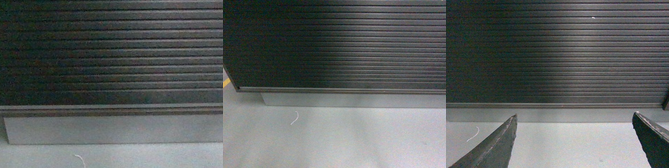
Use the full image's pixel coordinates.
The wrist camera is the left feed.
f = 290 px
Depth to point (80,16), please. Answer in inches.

around 24in

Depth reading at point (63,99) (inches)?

around 28in

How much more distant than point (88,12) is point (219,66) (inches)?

around 4in

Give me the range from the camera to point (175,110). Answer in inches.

around 30in

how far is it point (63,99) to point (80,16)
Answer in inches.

around 9in

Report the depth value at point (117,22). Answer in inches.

around 24in

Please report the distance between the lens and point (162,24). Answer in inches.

around 25in

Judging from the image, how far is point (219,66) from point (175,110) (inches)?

around 6in

